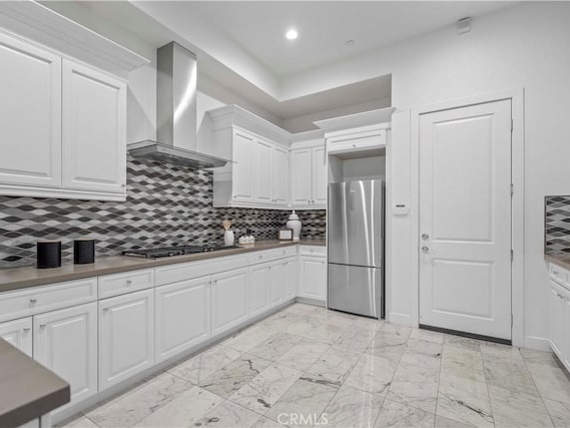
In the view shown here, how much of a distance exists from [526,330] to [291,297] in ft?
8.20

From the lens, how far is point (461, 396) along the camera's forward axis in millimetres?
2164

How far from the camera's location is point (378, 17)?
127 inches

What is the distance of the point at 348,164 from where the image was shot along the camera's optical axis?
15.0 ft

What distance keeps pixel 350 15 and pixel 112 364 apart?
146 inches

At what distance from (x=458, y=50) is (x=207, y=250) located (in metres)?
3.33

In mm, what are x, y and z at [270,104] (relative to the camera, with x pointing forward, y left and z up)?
(4620, 219, 1643)

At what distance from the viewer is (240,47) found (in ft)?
12.0

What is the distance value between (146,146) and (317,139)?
262 centimetres

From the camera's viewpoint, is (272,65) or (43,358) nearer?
(43,358)

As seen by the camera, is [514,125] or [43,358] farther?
[514,125]

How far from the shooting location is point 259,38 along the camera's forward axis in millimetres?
3493

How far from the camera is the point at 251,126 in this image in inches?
154

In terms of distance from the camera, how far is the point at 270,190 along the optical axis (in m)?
4.28

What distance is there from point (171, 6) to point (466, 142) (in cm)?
315

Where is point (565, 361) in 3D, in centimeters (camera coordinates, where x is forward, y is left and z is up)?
(236, -206, -109)

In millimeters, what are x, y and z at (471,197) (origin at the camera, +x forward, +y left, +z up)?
(3229, -1897, 163)

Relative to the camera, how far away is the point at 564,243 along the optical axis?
2.88 meters

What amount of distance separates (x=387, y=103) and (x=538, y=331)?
124 inches

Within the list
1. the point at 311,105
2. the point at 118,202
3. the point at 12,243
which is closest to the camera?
the point at 12,243

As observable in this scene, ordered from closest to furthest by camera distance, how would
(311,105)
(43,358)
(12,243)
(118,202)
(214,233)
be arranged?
(43,358) < (12,243) < (118,202) < (214,233) < (311,105)

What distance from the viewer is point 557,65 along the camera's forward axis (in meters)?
2.93

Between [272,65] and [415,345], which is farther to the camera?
[272,65]
